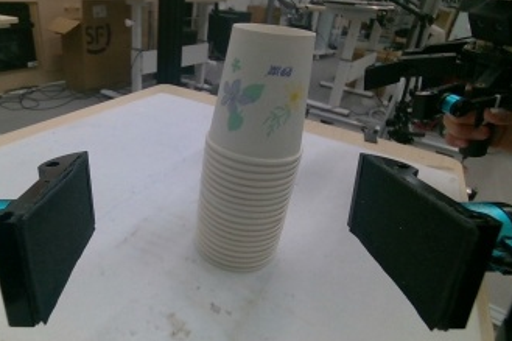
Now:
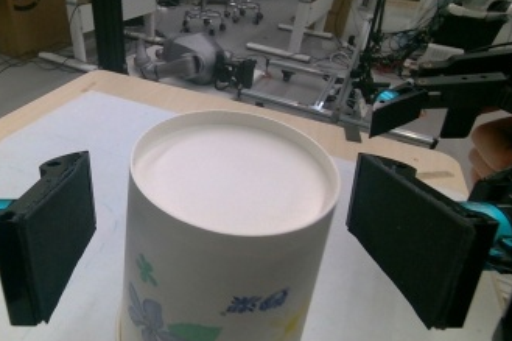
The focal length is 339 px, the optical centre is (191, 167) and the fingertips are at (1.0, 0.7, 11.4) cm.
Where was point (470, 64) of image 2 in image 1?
[436, 48]
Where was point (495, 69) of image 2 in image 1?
[451, 50]
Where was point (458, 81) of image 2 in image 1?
[424, 57]
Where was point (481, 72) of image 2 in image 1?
[442, 52]
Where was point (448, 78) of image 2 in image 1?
[420, 56]
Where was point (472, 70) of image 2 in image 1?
[436, 52]
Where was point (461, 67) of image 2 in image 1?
[429, 50]
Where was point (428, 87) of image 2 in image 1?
[405, 61]
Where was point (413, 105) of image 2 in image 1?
[395, 71]
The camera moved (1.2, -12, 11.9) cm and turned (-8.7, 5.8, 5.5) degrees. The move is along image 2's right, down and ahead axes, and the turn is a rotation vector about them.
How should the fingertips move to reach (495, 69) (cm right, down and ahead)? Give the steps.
In image 1: (451, 50)
Lens distortion: small
Corrected for the turn = (451, 50) rotated by (8.7, -5.8, -5.5) degrees = (401, -24)
Parallax in x = 401 - 495 = -94 px
Pixels from centre = 401 - 191 = 210 px
Depth = (focal length * move right - pixels from centre * move ahead) / parallax = (339 * 1.2 - 210 * 11.9) / (-94) = (406.8 - 2499) / (-94) = -2092.2 / (-94) = 22.3 cm
Right of the camera ≈ 20.2 cm
Down from the camera ≈ -6.5 cm
From the fingertips = (right, down, depth) - fingertips = (20.2, -6.5, 22.3) - (1.0, 0.7, 11.4) = (19.2, -7.2, 10.9) cm
If I closed now, would that point be between the fingertips? no
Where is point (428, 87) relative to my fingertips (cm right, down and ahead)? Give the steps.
In image 1: (405, 61)
Lens distortion: small
Corrected for the turn = (405, 61) rotated by (8.7, -5.8, -5.5) degrees = (358, -10)
Parallax in y = -10 - 87 = -97 px
Pixels from centre = -10 - 167 = -177 px
Depth = (focal length * move down - pixels from centre * move ahead) / parallax = (339 * (-12) - (-177) * 11.9) / (-97) = (-4068 - (-2106.3)) / (-97) = -1961.7 / (-97) = 20.2 cm
Right of the camera ≈ 14.3 cm
Down from the camera ≈ -4.8 cm
From the fingertips = (right, down, depth) - fingertips = (14.3, -4.8, 20.2) - (1.0, 0.7, 11.4) = (13.3, -5.5, 8.8) cm
If I closed now, would that point be between the fingertips? no
